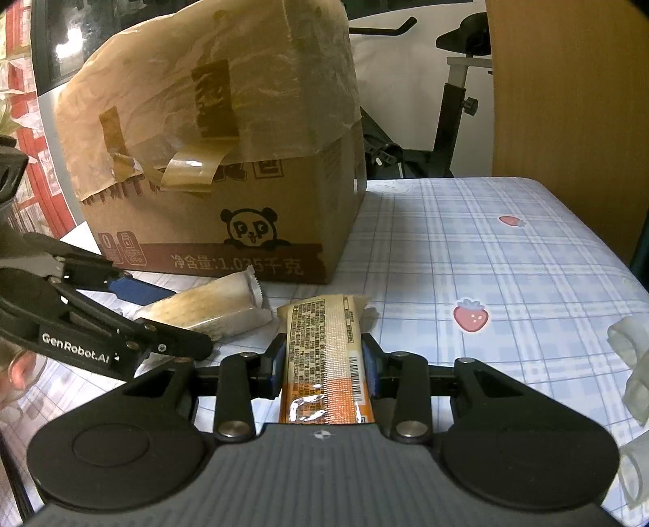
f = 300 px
From the lens, the checked tablecloth at [487, 260] is about 22.9 cm away.
Of the cardboard box at [227, 227] and the orange-ended snack bar at [325, 349], nearest the camera position is the orange-ended snack bar.
Between the checked tablecloth at [487, 260] and the orange-ended snack bar at [325, 349], the distance is 17.8 cm.
Pixel [577, 243] sits 22.7 cm from the camera.
The estimated depth of pixel [366, 346] from the camera is 11.8 cm.
The depth of pixel [67, 245] is 17.2 cm.
Ranking pixel [106, 173] and pixel [524, 296] by depth, the farther comes out as pixel [106, 173].
